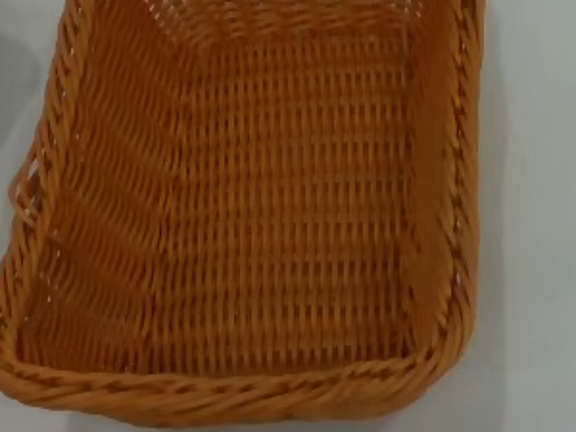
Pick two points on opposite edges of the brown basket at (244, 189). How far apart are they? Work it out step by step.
Actual span ~ 19.8 cm
Edges: (34, 135), (474, 146)
Span in pixels = sqrt((474 - 34)**2 + (146 - 135)**2) = 440 px
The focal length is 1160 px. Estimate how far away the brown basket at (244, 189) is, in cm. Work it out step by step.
Depth = focal length * actual span / span in pixels = 1160 * 19.8 / 440 = 52.2 cm
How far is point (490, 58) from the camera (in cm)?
60.6
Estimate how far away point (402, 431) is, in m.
0.504
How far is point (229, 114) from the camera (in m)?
0.600
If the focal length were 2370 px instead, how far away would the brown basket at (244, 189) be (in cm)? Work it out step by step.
Depth = focal length * actual span / span in pixels = 2370 * 19.8 / 440 = 106.7 cm
